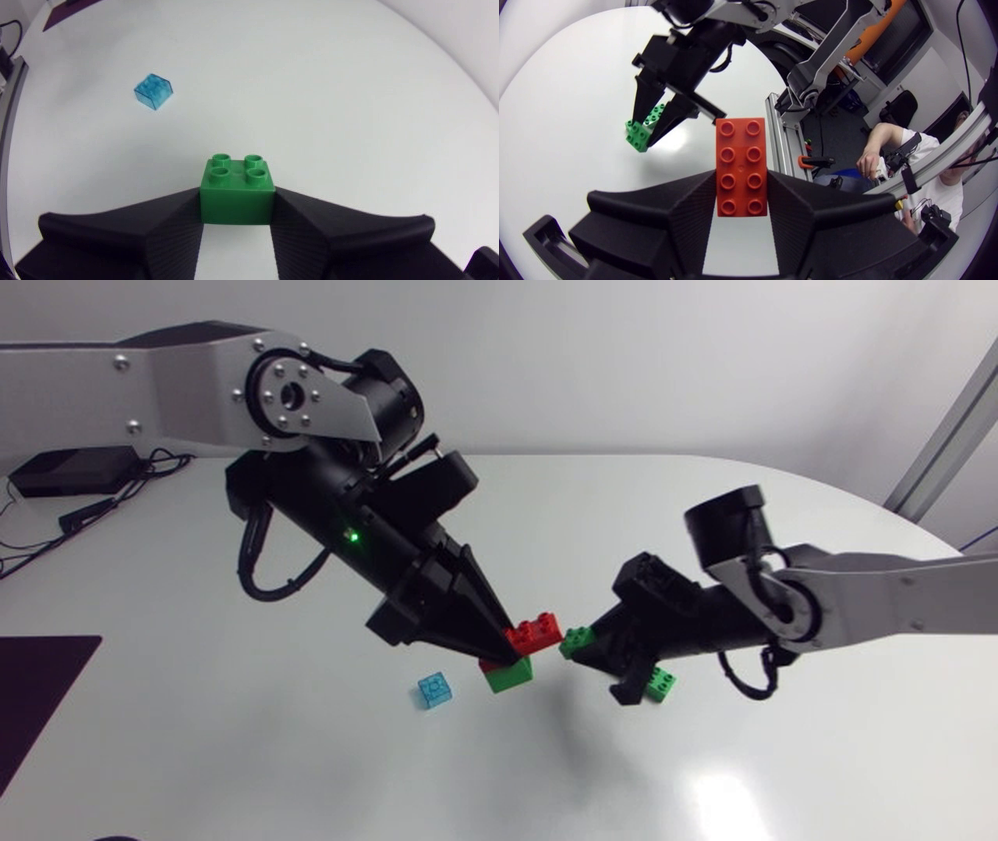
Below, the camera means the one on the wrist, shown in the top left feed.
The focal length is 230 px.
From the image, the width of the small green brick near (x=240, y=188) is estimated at 33mm.
